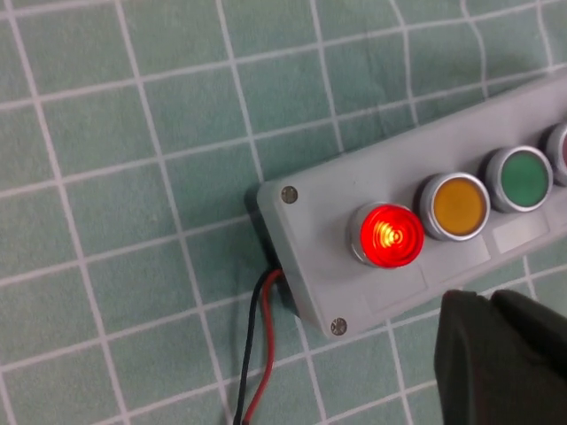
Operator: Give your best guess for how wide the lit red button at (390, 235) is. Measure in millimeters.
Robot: Something like 28 mm.
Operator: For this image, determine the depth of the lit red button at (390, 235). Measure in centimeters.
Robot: Depth: 20 cm.
